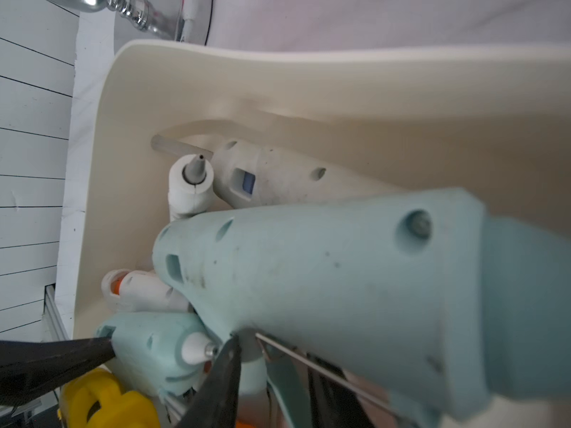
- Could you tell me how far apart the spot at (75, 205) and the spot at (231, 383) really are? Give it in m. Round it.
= 0.51
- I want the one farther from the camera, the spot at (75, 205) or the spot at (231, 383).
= spot at (75, 205)
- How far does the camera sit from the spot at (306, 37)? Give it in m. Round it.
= 0.15
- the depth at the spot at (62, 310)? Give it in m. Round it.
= 0.46
